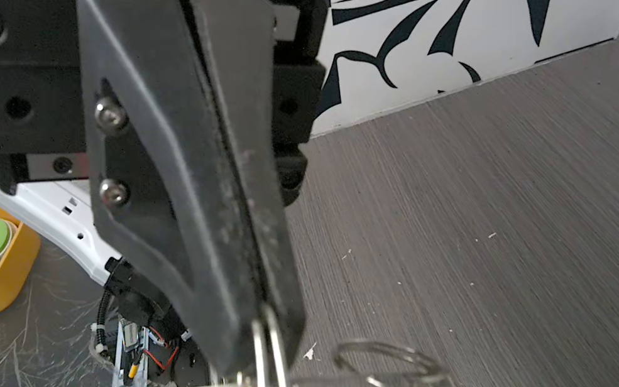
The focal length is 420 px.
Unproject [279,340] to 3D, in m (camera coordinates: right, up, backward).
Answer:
(-0.005, -0.020, -0.063)

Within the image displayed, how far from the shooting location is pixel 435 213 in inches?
22.12

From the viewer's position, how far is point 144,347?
466 millimetres

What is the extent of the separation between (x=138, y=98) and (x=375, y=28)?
65.2cm

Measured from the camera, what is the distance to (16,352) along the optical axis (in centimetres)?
49.8

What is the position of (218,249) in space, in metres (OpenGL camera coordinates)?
(-0.014, -0.008, -0.064)

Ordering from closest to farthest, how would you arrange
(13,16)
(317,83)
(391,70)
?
(13,16) < (317,83) < (391,70)

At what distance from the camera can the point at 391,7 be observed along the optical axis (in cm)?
66.1

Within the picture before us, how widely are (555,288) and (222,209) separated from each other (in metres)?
0.498

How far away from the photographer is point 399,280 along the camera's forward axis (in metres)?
0.509

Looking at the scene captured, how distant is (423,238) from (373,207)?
0.246 ft

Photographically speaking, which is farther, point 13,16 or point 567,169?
point 567,169

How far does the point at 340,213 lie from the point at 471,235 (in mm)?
155

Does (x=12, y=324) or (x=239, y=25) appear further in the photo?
(x=12, y=324)

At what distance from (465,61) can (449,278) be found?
0.403 m

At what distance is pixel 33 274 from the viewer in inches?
22.76

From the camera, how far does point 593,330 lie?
0.453m

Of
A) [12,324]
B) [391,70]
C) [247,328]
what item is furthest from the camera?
[391,70]

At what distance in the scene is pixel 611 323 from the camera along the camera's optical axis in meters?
0.456

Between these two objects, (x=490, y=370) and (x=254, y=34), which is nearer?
(x=254, y=34)

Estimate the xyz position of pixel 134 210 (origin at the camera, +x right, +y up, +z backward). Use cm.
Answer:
(-4.7, -0.4, -10.5)

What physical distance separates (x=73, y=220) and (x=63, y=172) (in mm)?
291

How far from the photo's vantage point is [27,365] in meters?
0.484
